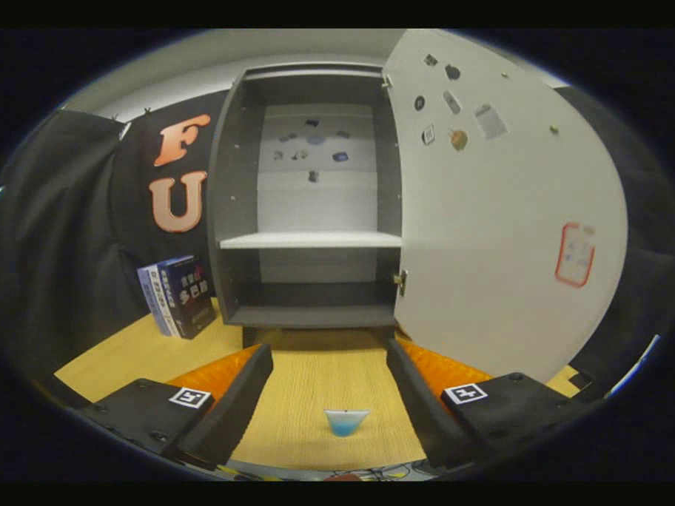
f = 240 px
So how much further back is pixel [173, 224] than pixel [226, 156], then?

15.9 in

Is it pixel [155, 277] or pixel [124, 278] that's farther from the camera?

Pixel [124, 278]

So how far away from us is pixel [342, 265] in this picture?

31.2 in

